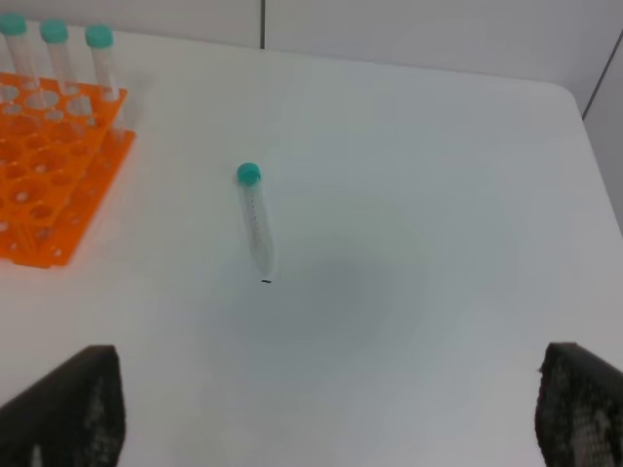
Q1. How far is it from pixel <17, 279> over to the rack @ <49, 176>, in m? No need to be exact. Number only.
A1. 0.08

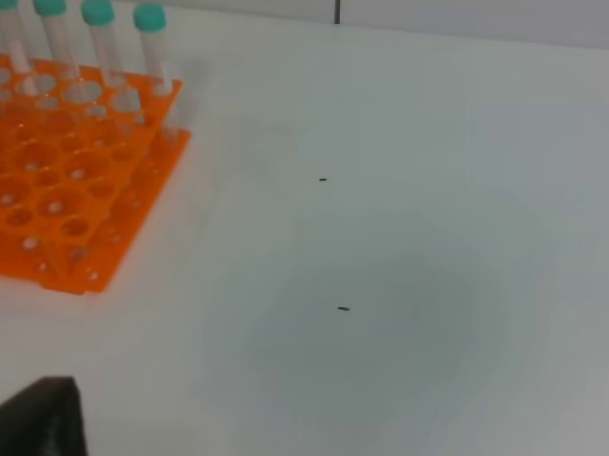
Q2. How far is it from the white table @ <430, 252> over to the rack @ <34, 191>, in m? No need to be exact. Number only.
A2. 0.27

